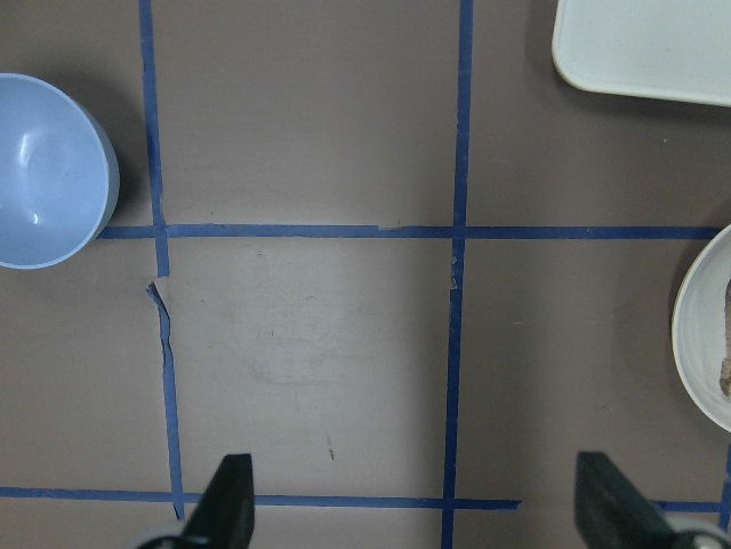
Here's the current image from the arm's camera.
The horizontal and vertical correction to target the blue bowl located at (x=46, y=170) is 269 mm left and 111 mm up.
Measured left/right from the fingertips, the plate located at (x=698, y=343) sits 249 mm right.
The approach depth from the fingertips to the plate located at (x=698, y=343) is about 263 mm.
In the gripper's forward direction, the gap from the tips to the blue bowl located at (x=46, y=170) measures 269 mm.
